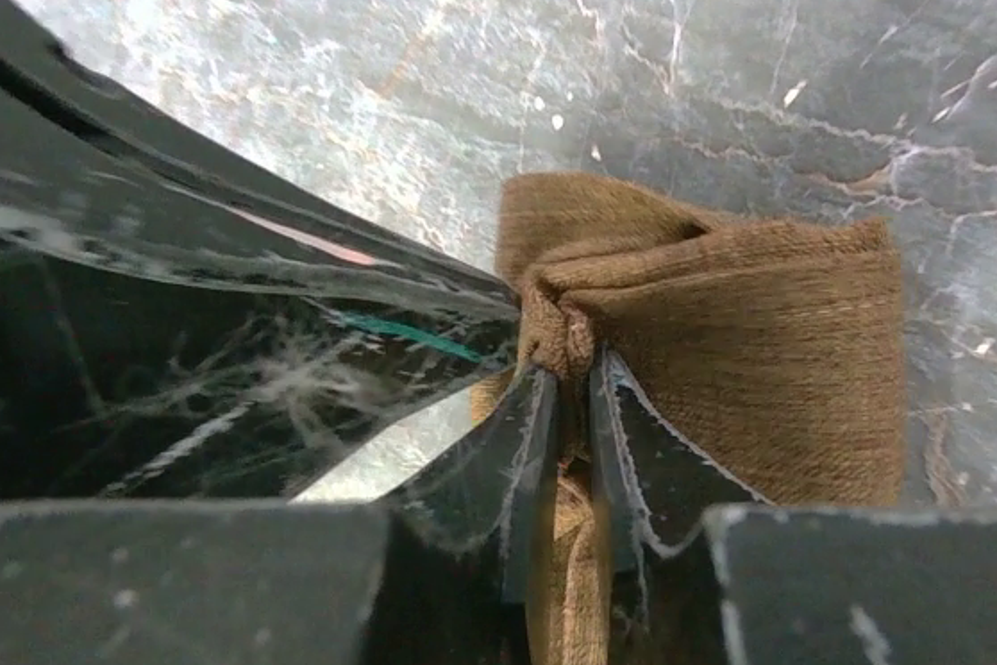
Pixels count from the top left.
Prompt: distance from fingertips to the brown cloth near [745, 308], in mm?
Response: 36 mm

